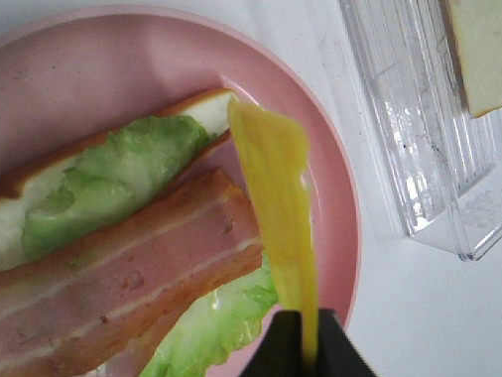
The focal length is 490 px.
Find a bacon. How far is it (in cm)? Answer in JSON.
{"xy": [62, 312], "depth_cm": 17.2}
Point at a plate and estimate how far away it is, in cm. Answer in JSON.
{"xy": [76, 73], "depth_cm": 19.1}
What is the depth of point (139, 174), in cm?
19.1
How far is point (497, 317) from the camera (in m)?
0.430
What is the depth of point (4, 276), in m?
0.165
